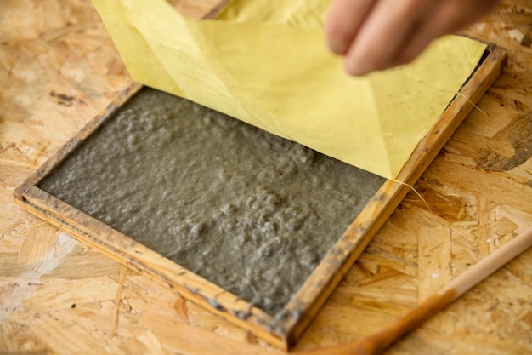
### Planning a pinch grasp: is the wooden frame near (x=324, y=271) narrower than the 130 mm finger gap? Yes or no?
no

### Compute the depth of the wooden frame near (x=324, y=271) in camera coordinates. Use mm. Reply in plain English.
The wooden frame near (x=324, y=271) sits 504 mm from the camera.

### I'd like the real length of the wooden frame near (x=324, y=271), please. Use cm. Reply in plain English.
The true length of the wooden frame near (x=324, y=271), not its pixel size, is 28.0 cm.

